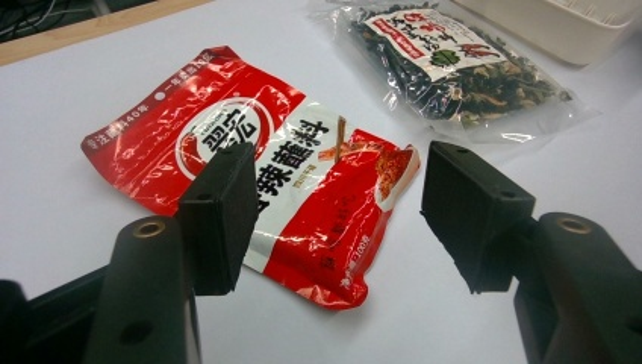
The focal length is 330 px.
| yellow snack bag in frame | NO |
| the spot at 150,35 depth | 34.5 centimetres |
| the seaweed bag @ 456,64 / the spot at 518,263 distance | 27.4 centimetres |
